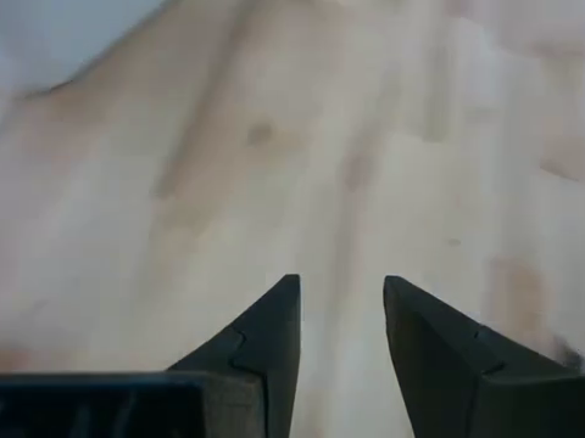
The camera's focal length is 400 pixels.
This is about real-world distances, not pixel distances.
Tell me the distance between pixel (x=66, y=125) and pixel (x=98, y=100).
Answer: As the crow flies, pixel (x=66, y=125) to pixel (x=98, y=100) is 2.5 cm.
Need depth of pixel (x=5, y=130) from the camera.
Answer: The z-distance from the camera to pixel (x=5, y=130) is 22.6 cm.
Depth to pixel (x=98, y=100), please.
Answer: The range from the camera to pixel (x=98, y=100) is 24.6 cm.
what is distance of pixel (x=66, y=125) to the camera
Answer: The distance from the camera to pixel (x=66, y=125) is 23.5 cm.
